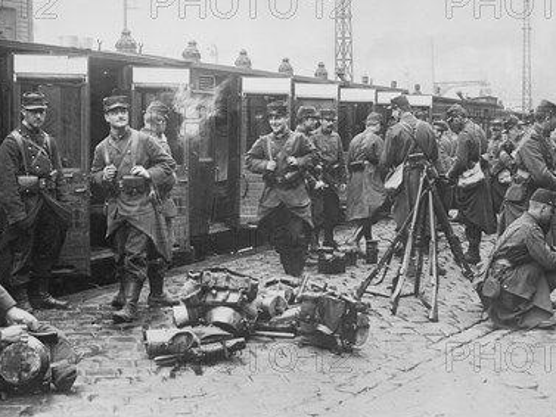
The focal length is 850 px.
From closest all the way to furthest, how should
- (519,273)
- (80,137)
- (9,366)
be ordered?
(9,366) → (519,273) → (80,137)

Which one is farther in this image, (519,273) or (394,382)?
(519,273)

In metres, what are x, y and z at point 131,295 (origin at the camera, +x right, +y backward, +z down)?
(-1.34, -7.87, 0.79)

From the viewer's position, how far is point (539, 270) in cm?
760

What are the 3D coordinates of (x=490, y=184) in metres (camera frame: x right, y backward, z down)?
(2.99, -11.94, -0.33)

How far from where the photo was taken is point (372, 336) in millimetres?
7420

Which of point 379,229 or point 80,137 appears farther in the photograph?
point 379,229

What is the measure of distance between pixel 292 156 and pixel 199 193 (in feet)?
8.30

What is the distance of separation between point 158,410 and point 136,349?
151 centimetres

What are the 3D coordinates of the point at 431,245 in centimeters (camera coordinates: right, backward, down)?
(153, -851, 37)

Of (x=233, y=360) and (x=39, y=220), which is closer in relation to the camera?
(x=233, y=360)

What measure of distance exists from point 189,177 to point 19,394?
18.3 feet

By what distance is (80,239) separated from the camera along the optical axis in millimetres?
9243

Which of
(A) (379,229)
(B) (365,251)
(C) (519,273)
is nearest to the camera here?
(C) (519,273)

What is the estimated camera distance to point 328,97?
1518 centimetres

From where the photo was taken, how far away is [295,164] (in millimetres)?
9658

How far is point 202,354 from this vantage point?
21.3 feet

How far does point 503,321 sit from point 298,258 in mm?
2922

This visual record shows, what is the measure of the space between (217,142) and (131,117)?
2.69 meters

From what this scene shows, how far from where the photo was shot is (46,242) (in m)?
8.48

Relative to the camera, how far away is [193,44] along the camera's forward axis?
16.1 meters

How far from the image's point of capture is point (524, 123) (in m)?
14.2

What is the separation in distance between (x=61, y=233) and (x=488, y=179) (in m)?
5.94
